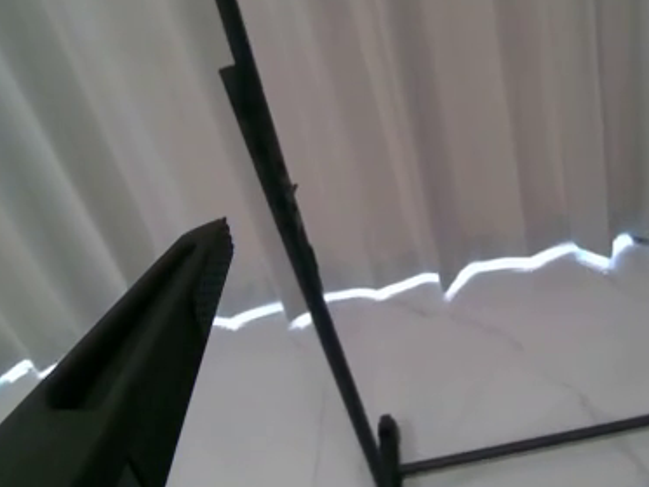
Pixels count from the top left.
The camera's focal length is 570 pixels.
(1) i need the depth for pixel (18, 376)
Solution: 1.665m
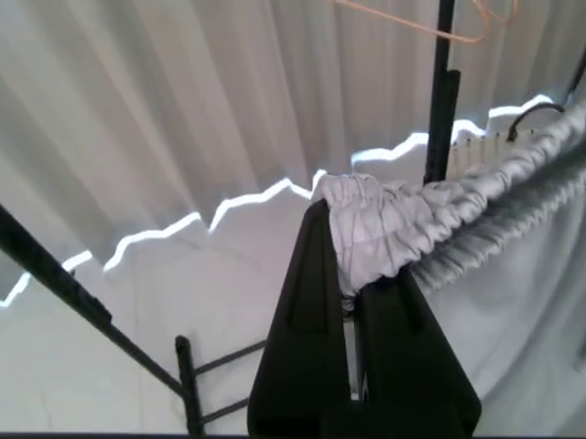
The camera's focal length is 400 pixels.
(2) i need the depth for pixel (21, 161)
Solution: 1.185m
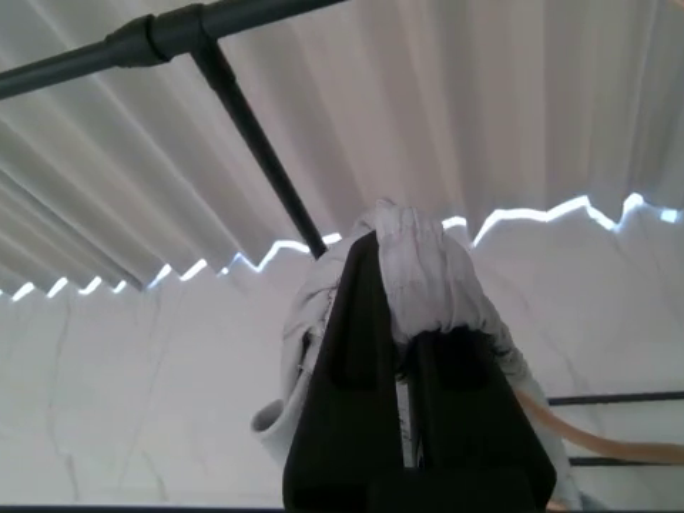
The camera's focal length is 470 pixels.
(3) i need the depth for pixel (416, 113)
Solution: 1.217m
